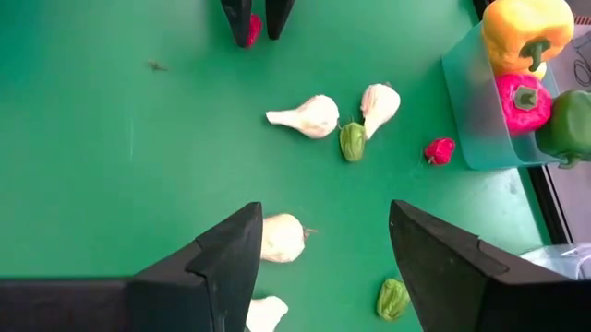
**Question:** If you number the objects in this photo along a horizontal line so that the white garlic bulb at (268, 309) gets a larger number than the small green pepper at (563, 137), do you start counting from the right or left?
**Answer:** right

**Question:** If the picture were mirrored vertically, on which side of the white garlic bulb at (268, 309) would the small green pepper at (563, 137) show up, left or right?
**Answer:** right

